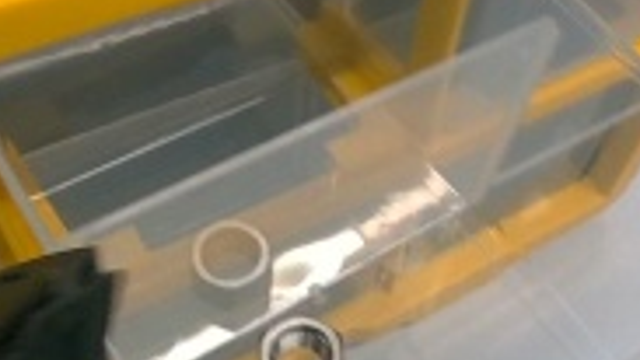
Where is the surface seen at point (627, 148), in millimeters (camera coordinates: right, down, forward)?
(137, -14, 332)

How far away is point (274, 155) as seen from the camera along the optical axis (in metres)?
0.148

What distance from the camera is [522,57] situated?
0.553 feet

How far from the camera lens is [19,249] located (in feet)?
0.562

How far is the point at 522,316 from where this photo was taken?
33.7 cm

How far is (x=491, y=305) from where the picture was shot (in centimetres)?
34.0

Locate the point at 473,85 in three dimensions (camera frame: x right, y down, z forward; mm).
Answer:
(34, -20, 165)

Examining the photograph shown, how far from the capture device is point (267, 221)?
165mm

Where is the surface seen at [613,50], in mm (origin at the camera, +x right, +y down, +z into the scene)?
(62, -27, 159)

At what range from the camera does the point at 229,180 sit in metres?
0.148

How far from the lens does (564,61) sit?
173 millimetres

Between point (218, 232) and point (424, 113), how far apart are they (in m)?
0.050

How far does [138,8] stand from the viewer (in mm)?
142

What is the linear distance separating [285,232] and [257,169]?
27 mm
